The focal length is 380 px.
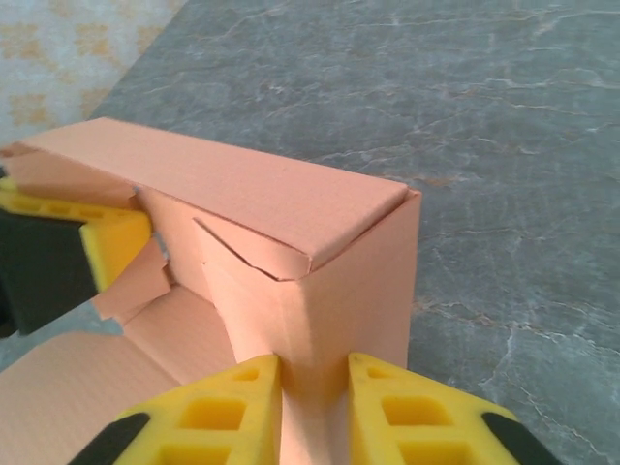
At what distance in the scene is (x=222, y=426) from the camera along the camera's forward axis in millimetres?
73

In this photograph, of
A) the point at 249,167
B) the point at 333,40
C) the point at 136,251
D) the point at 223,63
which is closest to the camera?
the point at 249,167

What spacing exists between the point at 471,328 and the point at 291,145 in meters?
0.229

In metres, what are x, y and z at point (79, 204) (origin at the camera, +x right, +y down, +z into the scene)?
(-0.108, -0.011, 0.174)

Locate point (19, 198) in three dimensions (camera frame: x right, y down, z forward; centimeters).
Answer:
(-12.4, -1.3, 15.9)

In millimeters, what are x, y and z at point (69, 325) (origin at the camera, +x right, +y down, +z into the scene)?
(-247, 97, 379)

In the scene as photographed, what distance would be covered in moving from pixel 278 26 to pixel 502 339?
1.389 ft

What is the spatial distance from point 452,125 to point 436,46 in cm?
9.6

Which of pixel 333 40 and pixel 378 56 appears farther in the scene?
pixel 333 40

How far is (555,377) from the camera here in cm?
21.4

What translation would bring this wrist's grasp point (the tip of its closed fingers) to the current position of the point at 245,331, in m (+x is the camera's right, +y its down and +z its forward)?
(-0.019, -0.007, 0.010)

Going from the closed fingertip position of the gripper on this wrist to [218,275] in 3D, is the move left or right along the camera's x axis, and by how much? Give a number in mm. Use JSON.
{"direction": "left", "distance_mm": 26}

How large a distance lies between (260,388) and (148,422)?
0.020 m

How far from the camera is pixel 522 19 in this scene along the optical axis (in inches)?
12.85

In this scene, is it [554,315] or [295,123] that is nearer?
[554,315]

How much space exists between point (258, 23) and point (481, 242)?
39.9 cm

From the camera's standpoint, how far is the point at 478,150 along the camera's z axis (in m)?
0.291

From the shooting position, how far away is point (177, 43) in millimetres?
543

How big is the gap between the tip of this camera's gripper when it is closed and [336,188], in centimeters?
4.6

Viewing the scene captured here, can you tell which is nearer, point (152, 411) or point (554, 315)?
point (152, 411)

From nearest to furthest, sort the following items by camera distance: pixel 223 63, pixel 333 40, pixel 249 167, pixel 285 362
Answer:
pixel 285 362 < pixel 249 167 < pixel 333 40 < pixel 223 63

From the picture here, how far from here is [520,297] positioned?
23.8 cm

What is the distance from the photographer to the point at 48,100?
22.69 inches

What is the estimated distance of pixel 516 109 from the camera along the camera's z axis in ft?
0.961

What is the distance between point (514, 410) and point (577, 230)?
120 mm

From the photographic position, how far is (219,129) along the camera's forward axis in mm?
422

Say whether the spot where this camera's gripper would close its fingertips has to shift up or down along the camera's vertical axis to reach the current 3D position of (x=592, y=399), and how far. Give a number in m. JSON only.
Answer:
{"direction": "down", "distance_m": 0.057}
